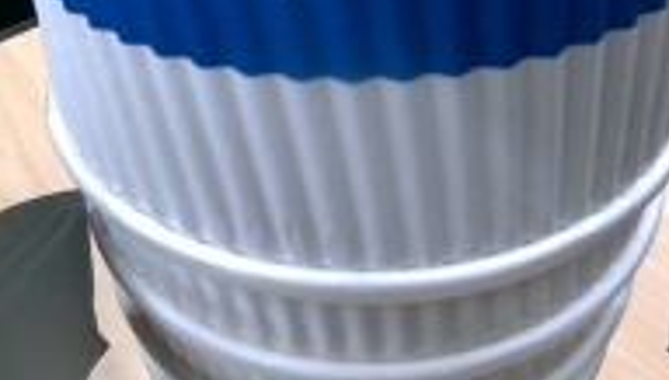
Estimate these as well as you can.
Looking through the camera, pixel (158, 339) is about 8.5 cm away.
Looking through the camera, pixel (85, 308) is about 8.8 cm away.
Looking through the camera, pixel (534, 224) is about 6.5 cm away.
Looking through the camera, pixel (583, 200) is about 6.6 cm away.
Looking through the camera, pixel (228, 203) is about 6.3 cm away.
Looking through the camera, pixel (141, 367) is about 35.1 cm away.
